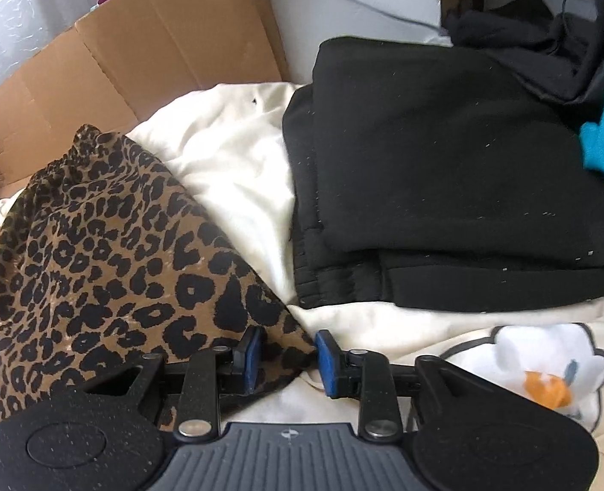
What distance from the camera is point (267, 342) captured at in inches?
5.91

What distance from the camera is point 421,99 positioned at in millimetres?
215

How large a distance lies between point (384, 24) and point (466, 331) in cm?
34.9

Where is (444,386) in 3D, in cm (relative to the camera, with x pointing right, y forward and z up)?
(3.7, 7.0, -3.6)

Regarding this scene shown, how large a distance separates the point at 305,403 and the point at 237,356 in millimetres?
57

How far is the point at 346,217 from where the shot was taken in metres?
0.174

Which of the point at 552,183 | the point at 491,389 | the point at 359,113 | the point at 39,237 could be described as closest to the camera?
the point at 491,389

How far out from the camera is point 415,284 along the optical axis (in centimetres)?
15.6

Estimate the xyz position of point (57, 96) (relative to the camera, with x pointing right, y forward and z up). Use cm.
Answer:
(-40.3, 37.1, 25.7)

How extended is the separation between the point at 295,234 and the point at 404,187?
75 mm

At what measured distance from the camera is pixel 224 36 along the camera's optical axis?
30.9 cm

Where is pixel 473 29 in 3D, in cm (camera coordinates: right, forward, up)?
(21.3, 28.3, 27.0)

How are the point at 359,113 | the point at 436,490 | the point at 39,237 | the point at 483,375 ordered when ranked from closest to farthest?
the point at 436,490, the point at 483,375, the point at 359,113, the point at 39,237

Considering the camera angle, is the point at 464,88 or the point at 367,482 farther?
the point at 464,88

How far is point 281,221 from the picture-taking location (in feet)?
0.679

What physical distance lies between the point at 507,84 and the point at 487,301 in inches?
9.48

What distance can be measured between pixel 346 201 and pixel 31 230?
0.334 m

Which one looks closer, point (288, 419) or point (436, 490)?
point (436, 490)

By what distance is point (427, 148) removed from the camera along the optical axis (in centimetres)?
18.8

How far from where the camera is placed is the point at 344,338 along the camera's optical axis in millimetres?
163

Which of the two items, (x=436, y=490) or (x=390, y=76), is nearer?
(x=436, y=490)

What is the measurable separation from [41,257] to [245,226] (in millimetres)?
230

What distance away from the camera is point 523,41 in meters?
0.256
